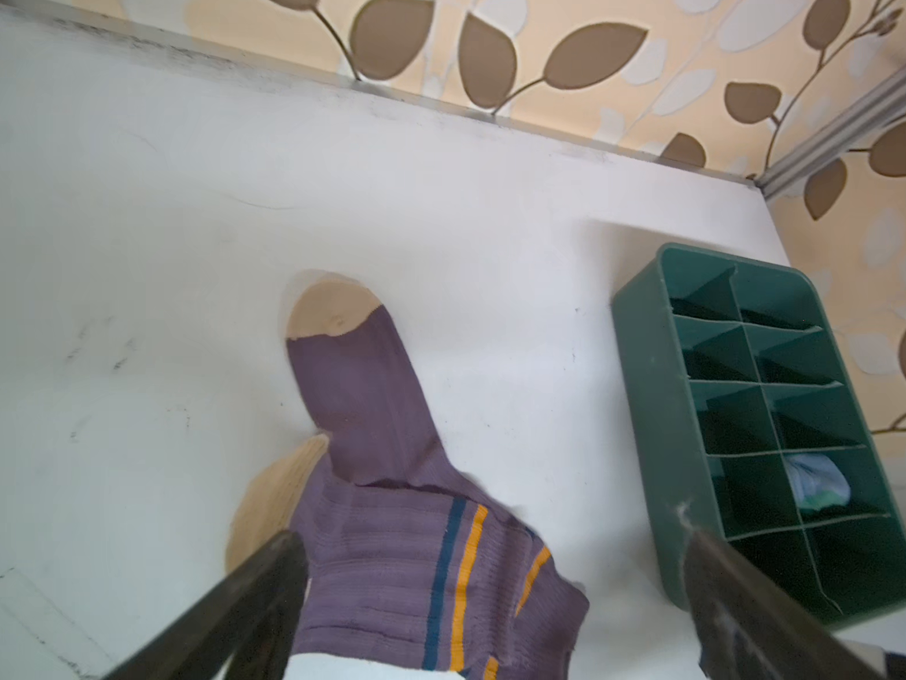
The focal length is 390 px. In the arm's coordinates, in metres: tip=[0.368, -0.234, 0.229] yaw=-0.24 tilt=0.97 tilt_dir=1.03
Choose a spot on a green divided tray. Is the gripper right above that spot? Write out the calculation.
Green divided tray: at (738, 392)
Spot straight below the gripper: (372, 540)
Gap right in the picture: about 0.338 m
Gap up in the picture: about 0.120 m
Picture right, in the arm's axes = (cos(yaw), sin(yaw)) = (cos(-0.24), sin(-0.24)) = (0.971, -0.238)
Picture up, in the arm's axes = (-sin(yaw), cos(yaw)) = (0.238, 0.971)
Move = gap right * picture right + gap up * picture up = 0.338 * (0.971, -0.238) + 0.120 * (0.238, 0.971) = (0.357, 0.036) m
Goal = tip + move = (0.368, -0.234) + (0.357, 0.036) = (0.725, -0.198) m
Length of the move = sqrt(0.357^2 + 0.036^2) = 0.359 m
Lined up (within 0.02 m)? 0.359 >= 0.02, so no
